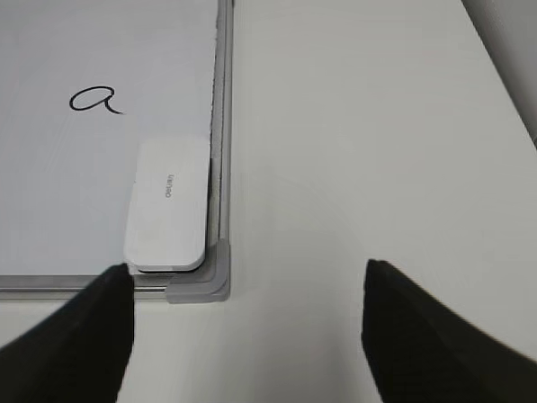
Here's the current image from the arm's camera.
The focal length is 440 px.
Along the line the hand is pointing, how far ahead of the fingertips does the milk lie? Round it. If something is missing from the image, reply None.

None

